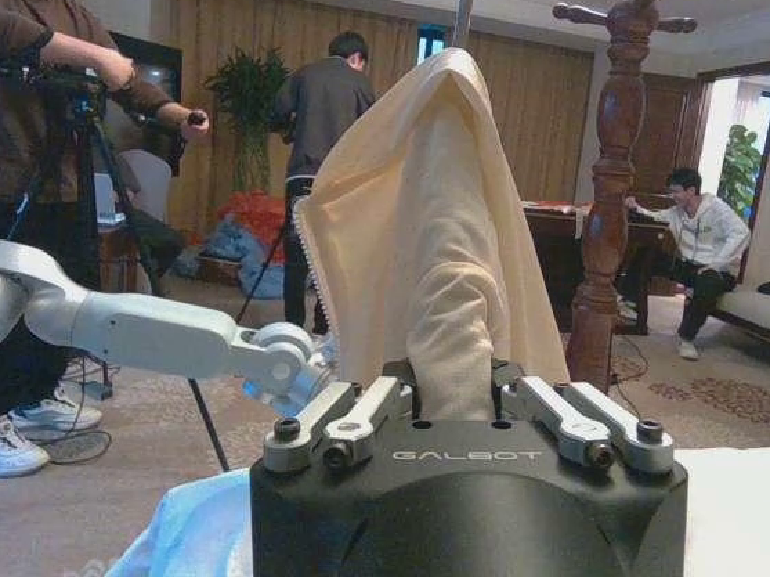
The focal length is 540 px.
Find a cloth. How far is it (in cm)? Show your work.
Location: (712, 238)
Edges: (678, 248), (725, 203)
Size in the image = √((725 − 678)² + (248 − 203)²) = 65 px
Actual size ≈ 41.7 cm
Distance = focal length × actual size ÷ size in the image = 540 × 41.7 ÷ 65 = 346.4 cm
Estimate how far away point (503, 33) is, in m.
4.880
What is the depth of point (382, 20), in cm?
477.3
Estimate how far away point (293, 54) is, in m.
4.631
